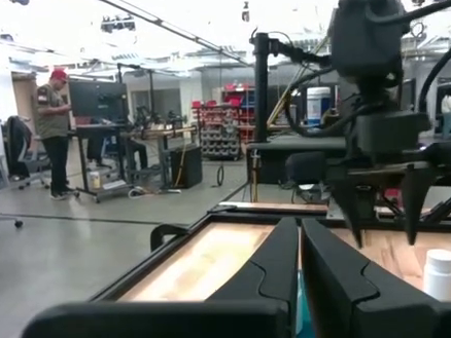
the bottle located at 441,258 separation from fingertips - 40.8 centimeters
